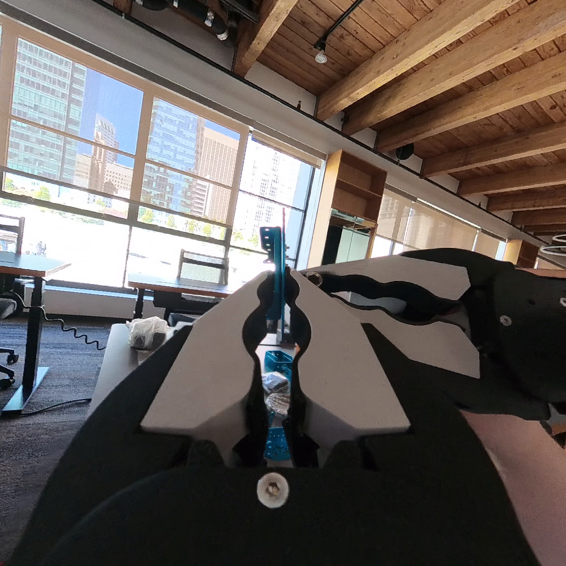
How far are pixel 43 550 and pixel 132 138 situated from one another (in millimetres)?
4085

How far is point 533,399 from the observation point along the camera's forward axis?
131 millimetres

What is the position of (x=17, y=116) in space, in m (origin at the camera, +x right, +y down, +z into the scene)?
(-2.653, -1.650, 2.845)

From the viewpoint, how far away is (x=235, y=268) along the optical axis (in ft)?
13.617

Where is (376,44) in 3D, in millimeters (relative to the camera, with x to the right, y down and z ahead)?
(970, -2467, 3035)

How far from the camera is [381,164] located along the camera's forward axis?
4756 mm

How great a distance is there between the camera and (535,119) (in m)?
3.662

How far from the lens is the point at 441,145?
4.713 m

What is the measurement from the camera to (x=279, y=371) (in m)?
0.713

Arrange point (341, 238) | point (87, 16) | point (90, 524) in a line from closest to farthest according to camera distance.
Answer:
point (90, 524), point (87, 16), point (341, 238)

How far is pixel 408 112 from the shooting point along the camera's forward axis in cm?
401.4

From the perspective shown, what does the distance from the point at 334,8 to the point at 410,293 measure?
366.0 centimetres

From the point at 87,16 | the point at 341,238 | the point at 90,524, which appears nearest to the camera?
the point at 90,524

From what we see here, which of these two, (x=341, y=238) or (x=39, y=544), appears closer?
(x=39, y=544)

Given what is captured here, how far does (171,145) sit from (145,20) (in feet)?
3.723

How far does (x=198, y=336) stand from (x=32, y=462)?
1626 millimetres

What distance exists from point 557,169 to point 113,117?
6392mm

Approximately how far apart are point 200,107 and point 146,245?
6.043 ft

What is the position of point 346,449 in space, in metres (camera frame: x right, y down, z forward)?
(0.014, 0.036, 0.057)

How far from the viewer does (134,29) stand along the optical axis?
2.968 m

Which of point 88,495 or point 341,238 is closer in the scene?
point 88,495

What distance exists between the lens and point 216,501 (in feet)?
0.153

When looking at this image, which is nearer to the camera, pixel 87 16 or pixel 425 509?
pixel 425 509
